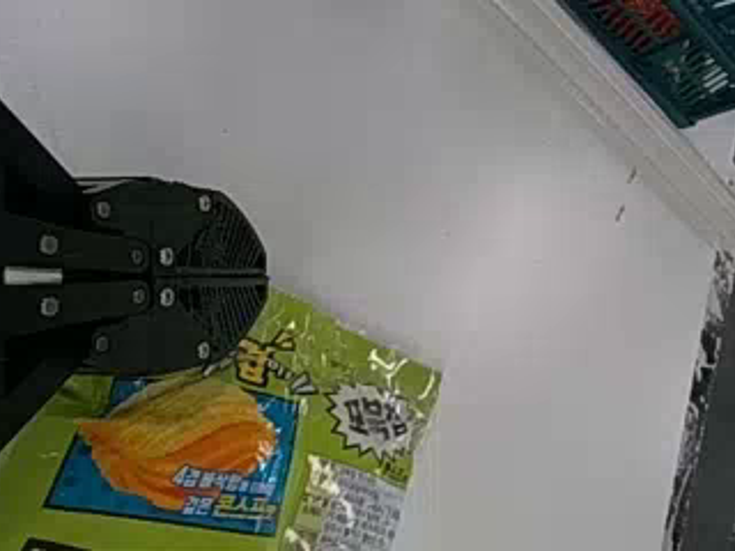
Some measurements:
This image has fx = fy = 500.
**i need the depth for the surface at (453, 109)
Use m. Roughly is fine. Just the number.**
0.30

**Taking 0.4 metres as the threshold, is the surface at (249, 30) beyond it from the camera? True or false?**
false

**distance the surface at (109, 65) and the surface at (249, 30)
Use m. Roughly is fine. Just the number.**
0.07

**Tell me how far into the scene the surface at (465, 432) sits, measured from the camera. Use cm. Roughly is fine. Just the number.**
29

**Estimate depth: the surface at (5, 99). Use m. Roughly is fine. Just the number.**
0.21

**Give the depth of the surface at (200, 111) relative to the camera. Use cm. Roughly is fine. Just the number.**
24

